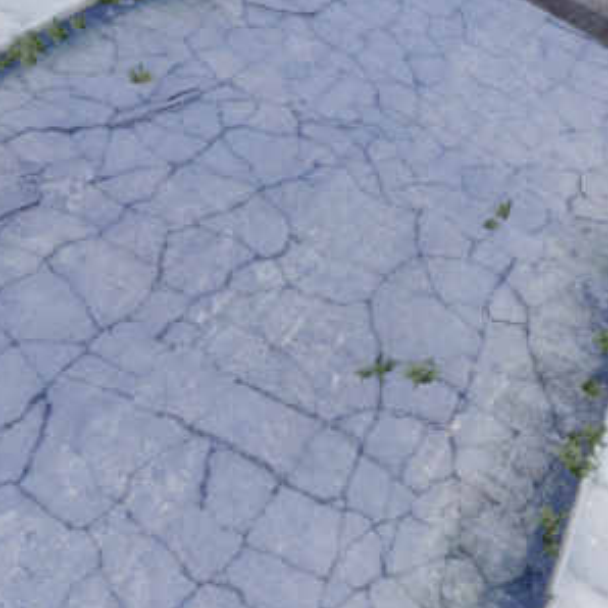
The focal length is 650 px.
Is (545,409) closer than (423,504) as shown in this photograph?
No

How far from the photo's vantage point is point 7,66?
345 inches

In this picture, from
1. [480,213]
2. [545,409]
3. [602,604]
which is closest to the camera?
[602,604]

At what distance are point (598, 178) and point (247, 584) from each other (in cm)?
712

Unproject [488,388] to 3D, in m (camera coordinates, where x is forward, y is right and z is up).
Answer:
(7.33, 2.10, -0.94)

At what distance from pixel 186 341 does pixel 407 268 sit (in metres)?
2.70

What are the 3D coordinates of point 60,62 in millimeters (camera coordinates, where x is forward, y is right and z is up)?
(8964, -3191, 3260)

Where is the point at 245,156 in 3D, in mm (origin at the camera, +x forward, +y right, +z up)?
(8571, -726, 1957)

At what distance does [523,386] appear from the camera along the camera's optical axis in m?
7.39

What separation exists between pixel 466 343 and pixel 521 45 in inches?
246

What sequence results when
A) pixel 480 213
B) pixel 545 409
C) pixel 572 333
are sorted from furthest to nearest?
pixel 480 213 > pixel 572 333 > pixel 545 409

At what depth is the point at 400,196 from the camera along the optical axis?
856 cm

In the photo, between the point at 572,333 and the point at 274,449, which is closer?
the point at 274,449

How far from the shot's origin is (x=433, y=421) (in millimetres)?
7032

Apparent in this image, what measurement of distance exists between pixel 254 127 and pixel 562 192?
4.52 meters

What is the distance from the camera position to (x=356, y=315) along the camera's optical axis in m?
7.60

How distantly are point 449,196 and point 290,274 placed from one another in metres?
2.57

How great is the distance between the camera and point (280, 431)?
6.81 metres

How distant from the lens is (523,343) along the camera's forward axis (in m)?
7.67

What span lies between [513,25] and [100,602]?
34.2 ft

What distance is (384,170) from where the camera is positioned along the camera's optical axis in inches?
345

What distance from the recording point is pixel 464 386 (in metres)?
7.22

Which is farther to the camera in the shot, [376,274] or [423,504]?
[376,274]
